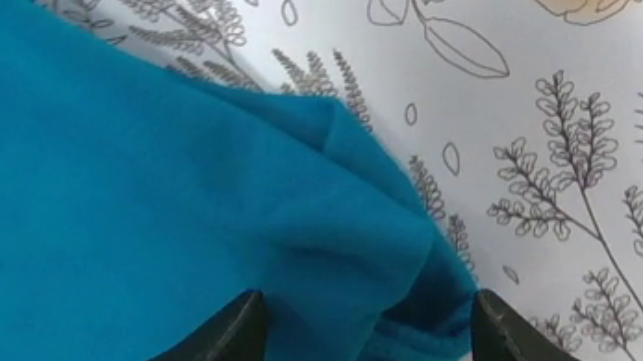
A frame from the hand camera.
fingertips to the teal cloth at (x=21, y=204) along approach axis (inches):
0.7
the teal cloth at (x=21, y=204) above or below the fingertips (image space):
above
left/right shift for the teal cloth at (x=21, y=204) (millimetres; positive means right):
-73
